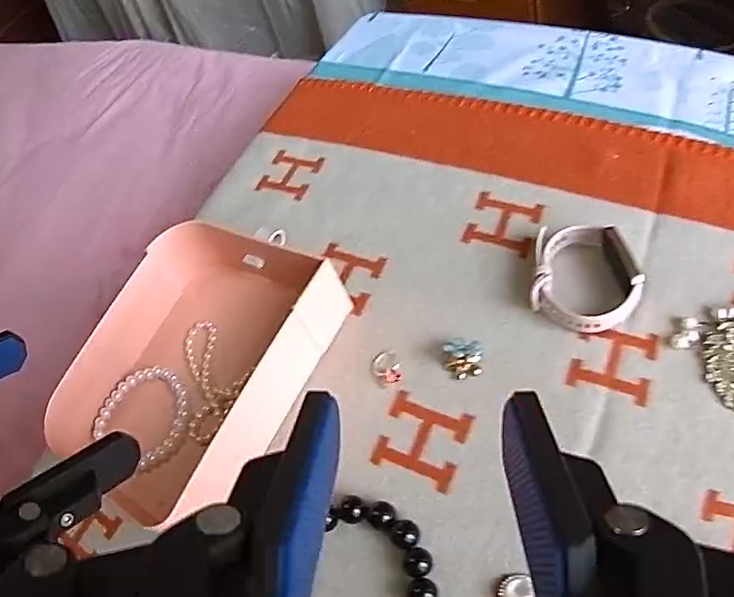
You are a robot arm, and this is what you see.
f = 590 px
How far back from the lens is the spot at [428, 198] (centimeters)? 39.2
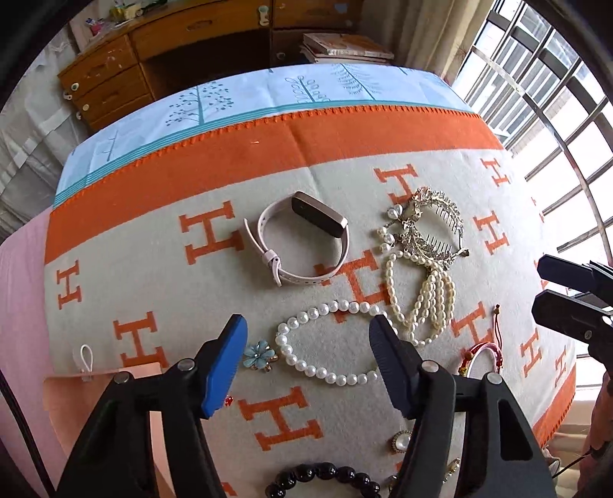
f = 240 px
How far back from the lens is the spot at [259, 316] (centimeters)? 15.5
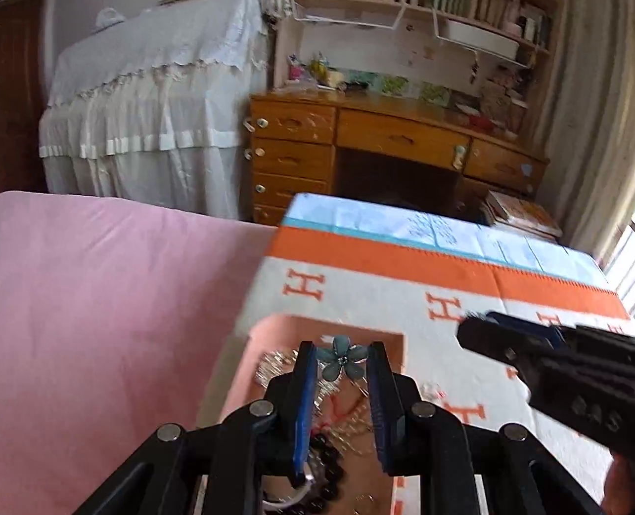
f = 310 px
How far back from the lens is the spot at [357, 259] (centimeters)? 40.3
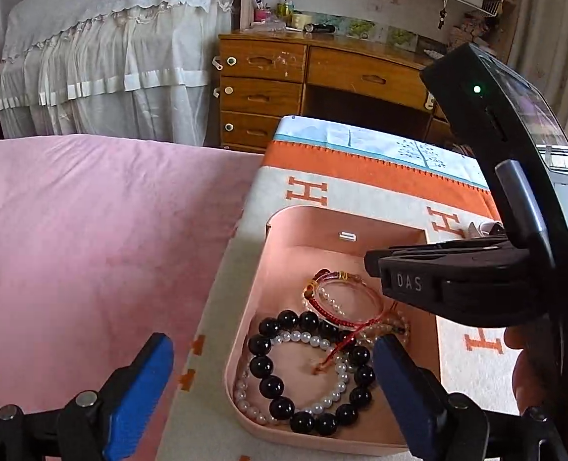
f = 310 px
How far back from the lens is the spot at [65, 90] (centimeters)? 104.5
